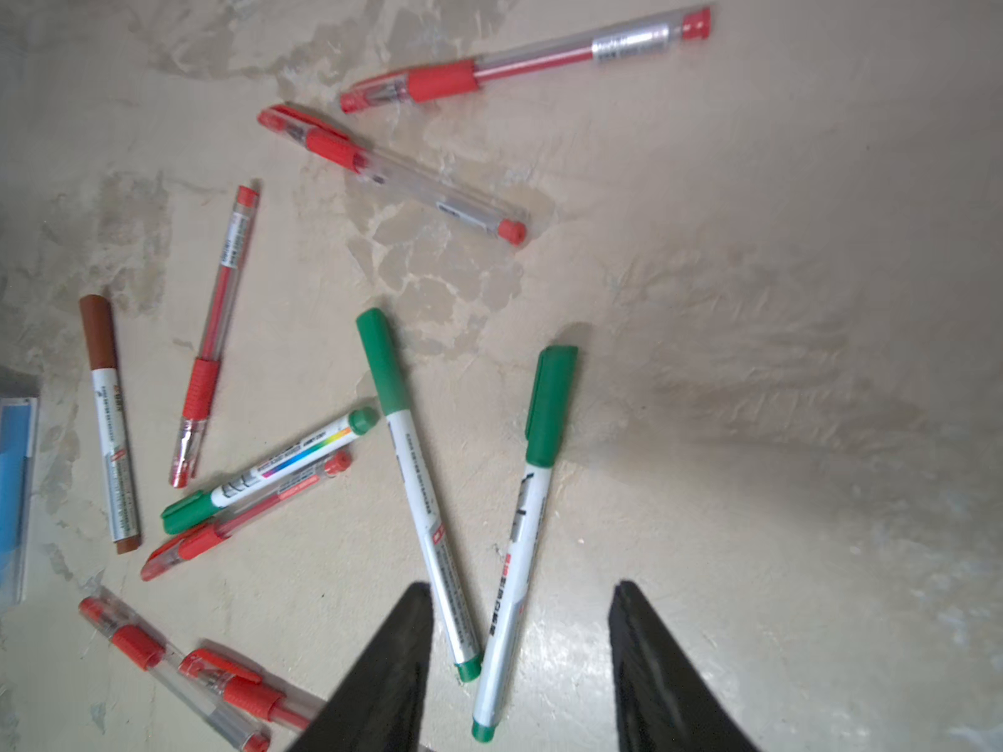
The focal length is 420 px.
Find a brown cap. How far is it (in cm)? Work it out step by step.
Pixel: (96, 306)
Opposite edges: (93, 295), (103, 367)
Span in the image = √((103 - 93)² + (367 - 295)²) = 73 px
Physical span ≈ 4.1 cm
Depth = focal length · physical span / span in the image = 420 · 4.1 / 73 = 23.6 cm
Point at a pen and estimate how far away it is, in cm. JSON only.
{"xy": [309, 131], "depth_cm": 19.4}
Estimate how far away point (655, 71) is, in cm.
15.0
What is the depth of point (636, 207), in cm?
15.1
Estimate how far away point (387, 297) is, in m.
0.188
